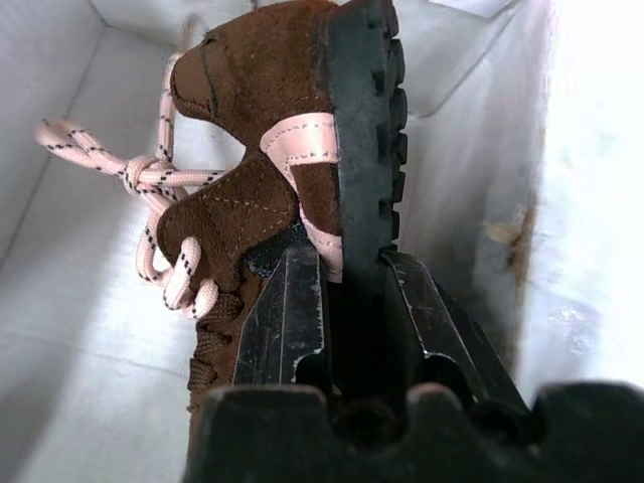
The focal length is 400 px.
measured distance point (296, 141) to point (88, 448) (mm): 185
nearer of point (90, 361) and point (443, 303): point (443, 303)
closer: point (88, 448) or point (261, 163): point (261, 163)
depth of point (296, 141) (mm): 89
